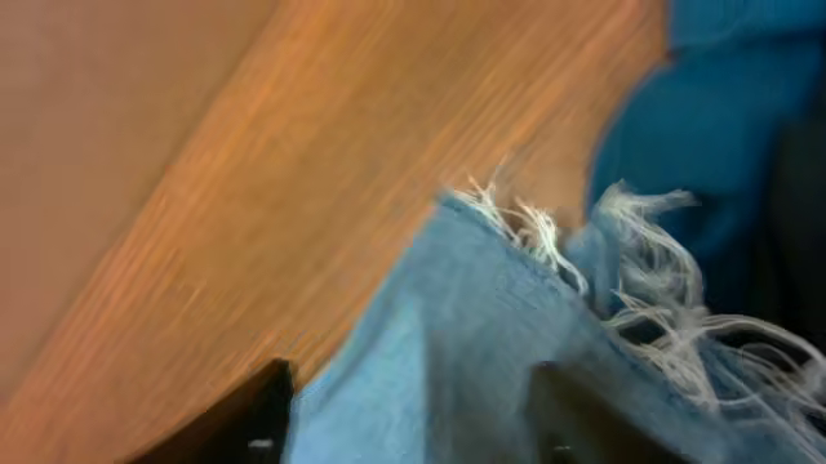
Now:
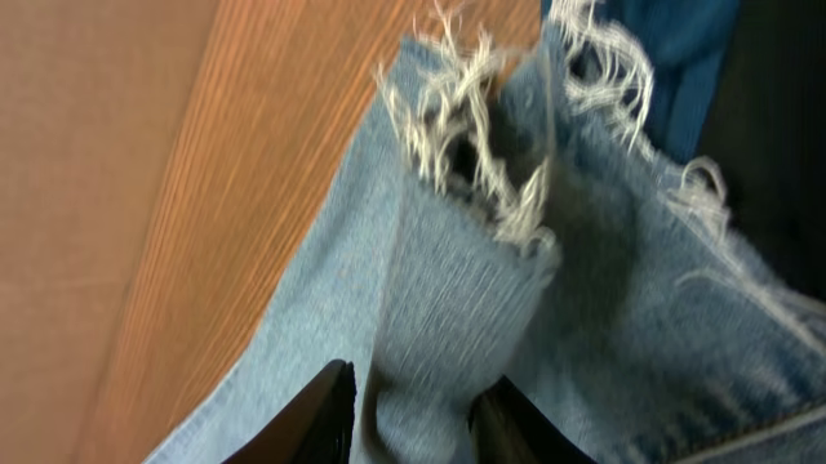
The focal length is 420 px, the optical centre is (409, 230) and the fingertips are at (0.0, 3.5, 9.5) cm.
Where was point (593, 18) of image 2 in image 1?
[644, 220]
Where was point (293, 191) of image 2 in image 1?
[286, 313]
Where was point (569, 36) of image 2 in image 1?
[624, 228]
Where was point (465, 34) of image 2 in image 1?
[502, 196]
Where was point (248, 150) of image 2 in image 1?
[227, 262]
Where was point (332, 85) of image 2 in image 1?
[346, 213]
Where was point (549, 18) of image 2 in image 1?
[599, 209]
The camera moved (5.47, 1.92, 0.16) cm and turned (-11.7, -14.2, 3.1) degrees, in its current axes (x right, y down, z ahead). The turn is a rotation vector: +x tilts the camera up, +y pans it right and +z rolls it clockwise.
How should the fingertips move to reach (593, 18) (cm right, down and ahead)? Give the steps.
Match in image 1: (644, 220)
Lens distortion: small
With the camera's turn undone = (644, 220) rotated by (11.7, 14.2, -3.1) degrees = (815, 102)
Disparity in x = 815 - 593 = 222 px
Pixels from centre = 815 - 409 = 406 px
Depth = (focal length * move right - pixels from centre * move ahead) / disparity = (420 * 5.47 - 406 * 0.16) / 222 = (2297.4 - 64.96) / 222 = 2232.44 / 222 = 10.1 cm
Right of the camera = (x - centre x) * depth / focal length = (593 - 409) * 10.1 / 420 = 4.4 cm
Down from the camera = (y - centre y) * depth / focal length = (18 - 230) * 10.1 / 420 = -5.1 cm
From the fingertips = (right, down, depth) - fingertips = (4.4, -5.1, 10.1) - (0.0, 3.5, 9.5) = (4.4, -8.6, 0.6) cm
Would closing now pinch that exact spot? no
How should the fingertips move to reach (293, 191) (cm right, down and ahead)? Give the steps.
Match in image 1: (286, 313)
Lens distortion: small
With the camera's turn undone = (286, 313) rotated by (11.7, 14.2, -3.1) degrees = (397, 228)
Disparity in x = 397 - 293 = 104 px
Pixels from centre = 397 - 409 = -12 px
Depth = (focal length * move right - pixels from centre * move ahead) / disparity = (420 * 5.47 - (-12) * 0.16) / 104 = (2297.4 - (-1.92)) / 104 = 2299.32 / 104 = 22.1 cm
Right of the camera = (x - centre x) * depth / focal length = (293 - 409) * 22.1 / 420 = -6.1 cm
Down from the camera = (y - centre y) * depth / focal length = (191 - 230) * 22.1 / 420 = -2.1 cm
From the fingertips = (right, down, depth) - fingertips = (-6.1, -2.1, 22.1) - (0.0, 3.5, 9.5) = (-6.1, -5.6, 12.6) cm
Would closing now pinch that exact spot? no
